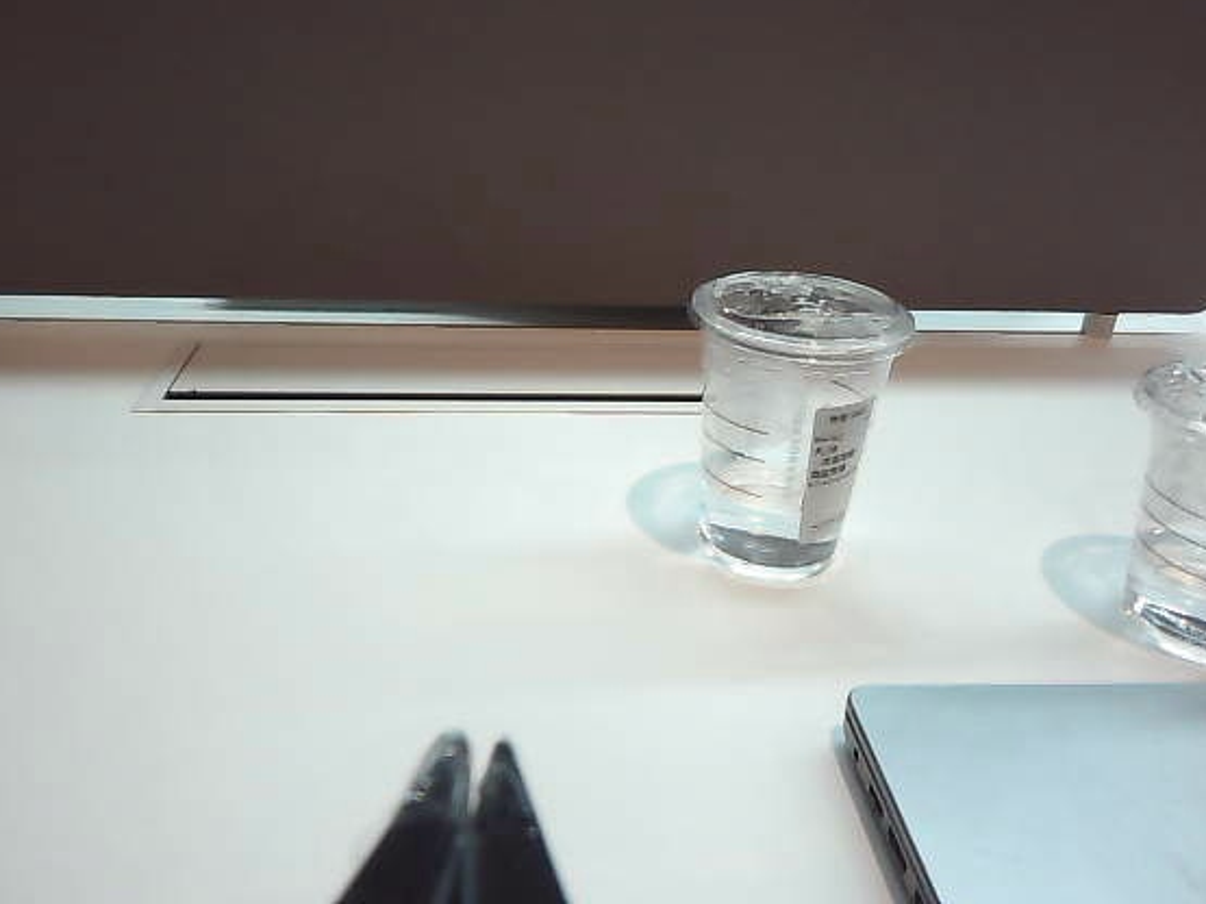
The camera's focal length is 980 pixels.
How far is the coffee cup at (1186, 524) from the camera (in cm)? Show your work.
Real size ≈ 13.0 cm
Opposite edges: (1186, 359), (1186, 659)
Size in the image = 659 − 359 = 300 px
Depth = focal length × real size / size in the image = 980 × 13.0 / 300 = 42.5 cm
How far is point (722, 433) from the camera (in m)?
0.449
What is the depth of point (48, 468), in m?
0.527
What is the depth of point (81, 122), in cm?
65.7
